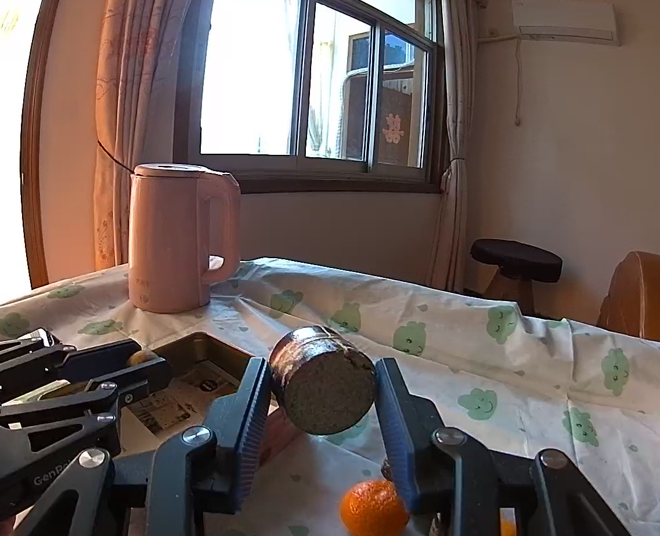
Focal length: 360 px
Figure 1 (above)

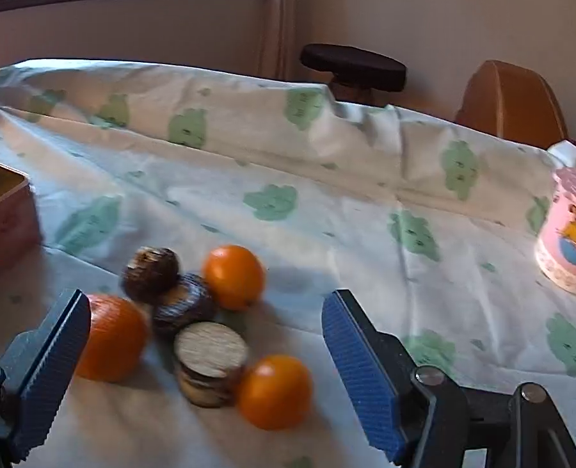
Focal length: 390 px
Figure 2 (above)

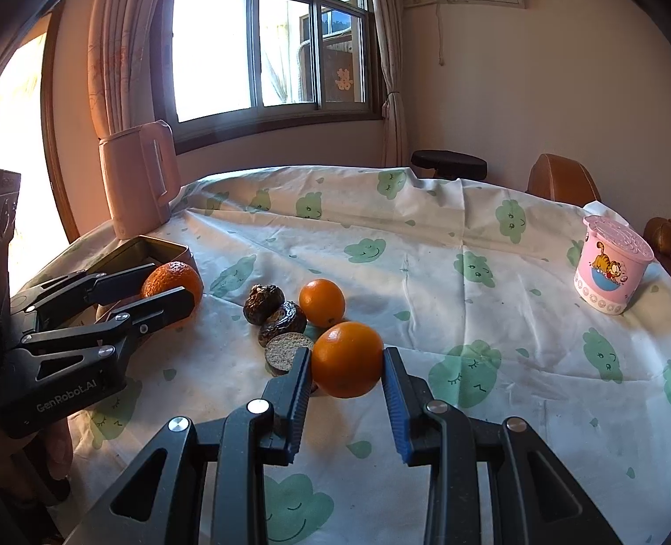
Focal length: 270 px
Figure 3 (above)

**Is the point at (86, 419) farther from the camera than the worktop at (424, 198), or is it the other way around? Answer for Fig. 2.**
the worktop at (424, 198)

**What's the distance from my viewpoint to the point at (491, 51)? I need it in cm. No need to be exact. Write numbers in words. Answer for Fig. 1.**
two hundred twelve centimetres

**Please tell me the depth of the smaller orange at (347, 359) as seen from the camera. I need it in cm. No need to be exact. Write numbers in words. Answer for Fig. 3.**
eleven centimetres

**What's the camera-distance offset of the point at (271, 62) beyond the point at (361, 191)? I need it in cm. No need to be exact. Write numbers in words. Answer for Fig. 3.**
eighty-eight centimetres

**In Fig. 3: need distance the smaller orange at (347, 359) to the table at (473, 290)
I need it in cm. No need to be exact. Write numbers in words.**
eighteen centimetres

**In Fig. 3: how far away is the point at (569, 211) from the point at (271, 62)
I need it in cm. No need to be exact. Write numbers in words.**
one hundred seventy-two centimetres

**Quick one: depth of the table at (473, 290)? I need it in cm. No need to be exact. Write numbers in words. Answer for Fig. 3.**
twenty-three centimetres

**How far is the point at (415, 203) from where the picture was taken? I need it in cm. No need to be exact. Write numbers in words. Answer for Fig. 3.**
thirty-four centimetres

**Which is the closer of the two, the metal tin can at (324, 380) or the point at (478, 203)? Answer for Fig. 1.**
the metal tin can at (324, 380)

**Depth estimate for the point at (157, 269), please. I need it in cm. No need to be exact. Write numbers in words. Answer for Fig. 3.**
fifteen centimetres

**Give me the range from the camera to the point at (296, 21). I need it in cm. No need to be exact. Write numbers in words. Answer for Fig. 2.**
two hundred thirty-one centimetres

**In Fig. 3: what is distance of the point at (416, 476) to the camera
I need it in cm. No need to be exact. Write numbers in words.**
eleven centimetres

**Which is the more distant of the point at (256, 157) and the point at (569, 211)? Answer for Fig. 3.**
the point at (256, 157)

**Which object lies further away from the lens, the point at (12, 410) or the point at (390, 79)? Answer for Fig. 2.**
the point at (390, 79)

